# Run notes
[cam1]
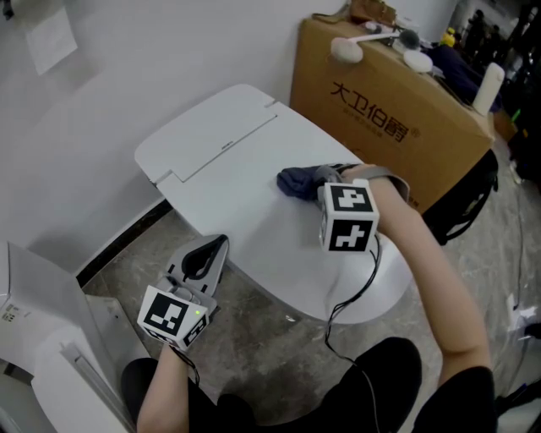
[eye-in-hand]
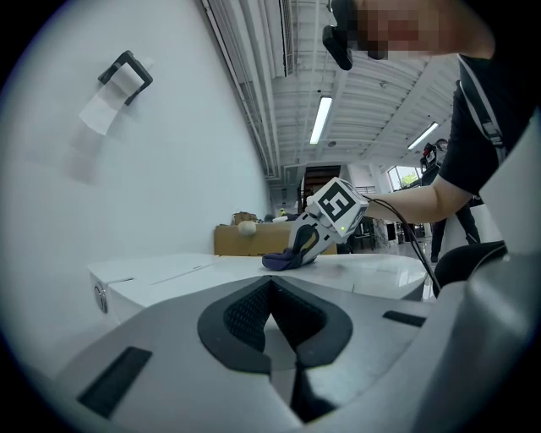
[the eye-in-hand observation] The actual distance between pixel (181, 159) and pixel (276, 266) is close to 71.5 centimeters.
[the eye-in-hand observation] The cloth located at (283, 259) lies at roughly 25.5 centimeters from the camera.
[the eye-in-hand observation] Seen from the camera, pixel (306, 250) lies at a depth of 26.6 centimeters.
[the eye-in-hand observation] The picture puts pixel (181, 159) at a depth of 57.3 centimeters.
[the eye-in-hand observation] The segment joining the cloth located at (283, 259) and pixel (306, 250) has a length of 5.5 centimeters.
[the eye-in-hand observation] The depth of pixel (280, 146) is 318.9 centimeters.
